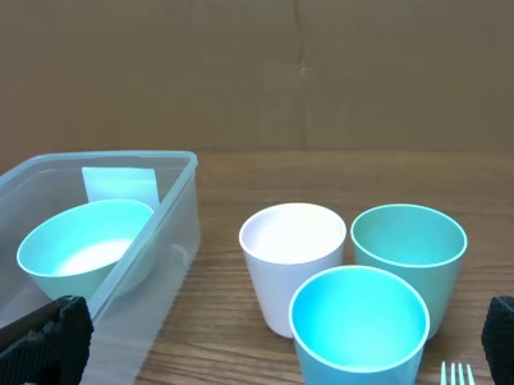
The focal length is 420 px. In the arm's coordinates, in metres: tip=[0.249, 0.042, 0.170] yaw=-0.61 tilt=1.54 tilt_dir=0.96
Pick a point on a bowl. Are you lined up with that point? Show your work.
Bowl: at (70, 251)
Spot straight below the gripper: below the picture
Gap right in the picture ≈ -0.222 m
Gap up in the picture ≈ 0.258 m
Picture right, in the arm's axes = (cos(yaw), sin(yaw)) = (cos(-0.61), sin(-0.61)) = (0.820, -0.573)
Picture up, in the arm's axes = (-sin(yaw), cos(yaw)) = (0.573, 0.820)
Move = gap right · picture right + gap up · picture up = -0.222 · (0.820, -0.573) + 0.258 · (0.573, 0.820) = (-0.034, 0.339) m
New position = tip + move = (0.249, 0.042) + (-0.034, 0.339) = (0.215, 0.381) m
Length of the move = √((-0.034)² + 0.339²) = 0.341 m
Lined up (within 0.02 m)? 0.341 ≥ 0.02, so no
